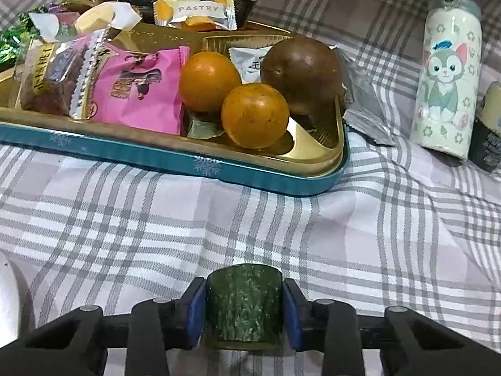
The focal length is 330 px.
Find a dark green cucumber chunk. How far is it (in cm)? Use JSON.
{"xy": [245, 304], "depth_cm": 13.0}
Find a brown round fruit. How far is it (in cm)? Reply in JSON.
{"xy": [301, 72], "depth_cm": 20.9}
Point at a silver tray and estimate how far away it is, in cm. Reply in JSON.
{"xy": [4, 274], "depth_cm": 11.6}
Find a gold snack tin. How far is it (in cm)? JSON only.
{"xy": [153, 156], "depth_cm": 19.1}
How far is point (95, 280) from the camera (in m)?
0.154
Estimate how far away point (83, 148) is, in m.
0.191
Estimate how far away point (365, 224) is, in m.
0.212
